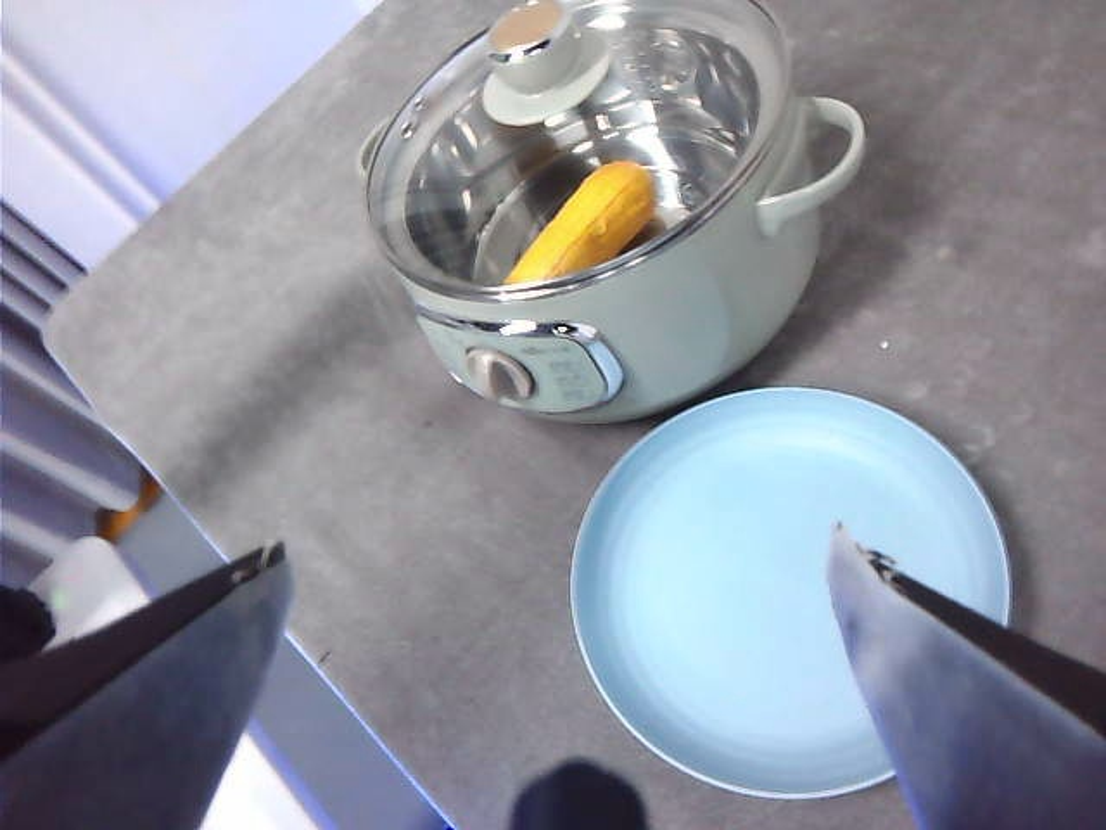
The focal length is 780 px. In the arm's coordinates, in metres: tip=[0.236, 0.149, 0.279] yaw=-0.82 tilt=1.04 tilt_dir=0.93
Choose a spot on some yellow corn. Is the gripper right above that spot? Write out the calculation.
Yellow corn: at (609, 208)
Where the gripper would land: (740, 827)
Error right in the picture ≈ -0.026 m
Error up in the picture ≈ 0.310 m
Picture right, in the arm's axes = (cos(yaw), sin(yaw)) = (cos(-0.82), sin(-0.82)) = (0.682, -0.731)
Picture up, in the arm's axes = (-sin(yaw), cos(yaw)) = (0.731, 0.682)
Move = error right * picture right + error up * picture up = -0.026 * (0.682, -0.731) + 0.310 * (0.731, 0.682) = (0.209, 0.230) m
New position = tip + move = (0.236, 0.149) + (0.209, 0.230) = (0.445, 0.379) m
Length of the move = sqrt(0.209^2 + 0.230^2) = 0.311 m
Lined up (within 0.02 m)? 0.311 >= 0.02, so no
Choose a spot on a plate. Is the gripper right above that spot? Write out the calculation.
Plate: at (709, 635)
Where the gripper would land: (740, 827)
Error right in the picture ≈ -0.003 m
Error up in the picture ≈ 0.082 m
Picture right, in the arm's axes = (cos(yaw), sin(yaw)) = (cos(-0.82), sin(-0.82)) = (0.682, -0.731)
Picture up, in the arm's axes = (-sin(yaw), cos(yaw)) = (0.731, 0.682)
Move = error right * picture right + error up * picture up = -0.003 * (0.682, -0.731) + 0.082 * (0.731, 0.682) = (0.058, 0.058) m
New position = tip + move = (0.236, 0.149) + (0.058, 0.058) = (0.294, 0.207) m
Length of the move = sqrt(0.058^2 + 0.058^2) = 0.082 m
Lined up (within 0.02 m)? 0.082 >= 0.02, so no
